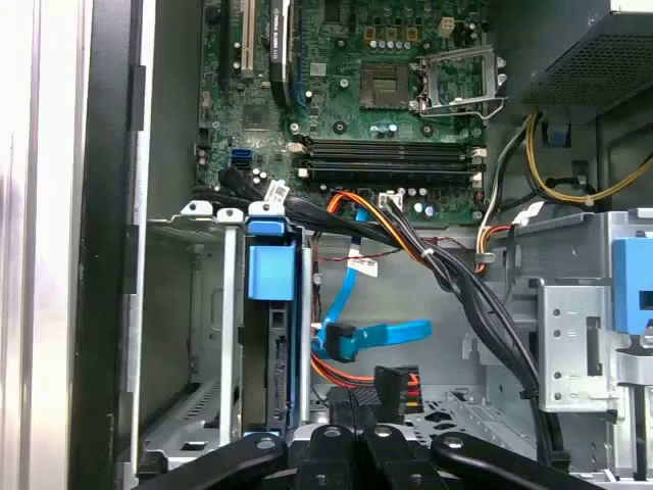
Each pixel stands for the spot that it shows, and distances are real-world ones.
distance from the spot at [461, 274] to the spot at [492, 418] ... 11.9 centimeters
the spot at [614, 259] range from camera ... 19.6 centimeters
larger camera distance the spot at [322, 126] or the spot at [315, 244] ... the spot at [322, 126]
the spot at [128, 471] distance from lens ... 18.0 centimeters
